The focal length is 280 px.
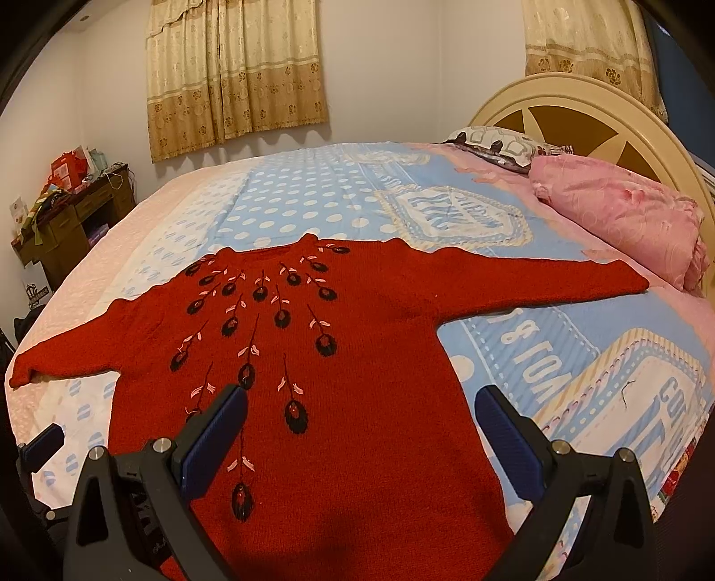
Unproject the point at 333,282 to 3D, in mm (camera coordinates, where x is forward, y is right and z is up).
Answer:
(335, -33, 31)

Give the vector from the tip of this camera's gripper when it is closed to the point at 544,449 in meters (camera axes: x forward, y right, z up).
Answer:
(-0.068, 0.055, -0.007)

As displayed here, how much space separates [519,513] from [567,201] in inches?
28.62

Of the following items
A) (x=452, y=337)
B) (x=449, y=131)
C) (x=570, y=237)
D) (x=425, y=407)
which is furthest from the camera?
(x=449, y=131)

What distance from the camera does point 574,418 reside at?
169 millimetres

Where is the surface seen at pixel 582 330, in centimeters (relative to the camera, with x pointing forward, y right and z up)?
(24.8, 26.5, -2.6)

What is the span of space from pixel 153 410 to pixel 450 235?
1.606 feet

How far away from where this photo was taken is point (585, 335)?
0.786 feet

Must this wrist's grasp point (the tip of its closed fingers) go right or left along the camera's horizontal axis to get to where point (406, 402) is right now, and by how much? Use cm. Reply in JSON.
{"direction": "right", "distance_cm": 3.8}

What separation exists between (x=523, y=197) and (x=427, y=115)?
186.6cm

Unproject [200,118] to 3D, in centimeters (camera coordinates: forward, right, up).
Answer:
(151.7, -126.4, 150.2)

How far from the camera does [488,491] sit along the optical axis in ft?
0.486

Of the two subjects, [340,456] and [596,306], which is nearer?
[340,456]

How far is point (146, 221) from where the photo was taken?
64.7 cm

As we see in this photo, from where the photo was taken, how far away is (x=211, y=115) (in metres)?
1.531

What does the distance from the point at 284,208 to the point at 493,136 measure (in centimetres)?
102.4

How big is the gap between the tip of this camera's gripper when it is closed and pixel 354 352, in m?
0.129

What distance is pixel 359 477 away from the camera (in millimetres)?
169

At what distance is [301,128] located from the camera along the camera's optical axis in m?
1.856

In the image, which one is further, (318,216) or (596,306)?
(318,216)

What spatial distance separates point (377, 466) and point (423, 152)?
3.907ft

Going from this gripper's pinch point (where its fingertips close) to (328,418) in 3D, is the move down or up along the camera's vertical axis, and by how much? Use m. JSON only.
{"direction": "down", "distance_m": 0.052}

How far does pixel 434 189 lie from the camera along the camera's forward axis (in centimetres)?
64.4

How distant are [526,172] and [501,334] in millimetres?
941

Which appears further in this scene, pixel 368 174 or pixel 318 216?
pixel 368 174

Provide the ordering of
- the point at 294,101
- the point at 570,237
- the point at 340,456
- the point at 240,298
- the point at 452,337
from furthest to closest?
the point at 294,101 → the point at 570,237 → the point at 240,298 → the point at 452,337 → the point at 340,456

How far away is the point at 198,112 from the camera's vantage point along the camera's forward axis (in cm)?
147.9
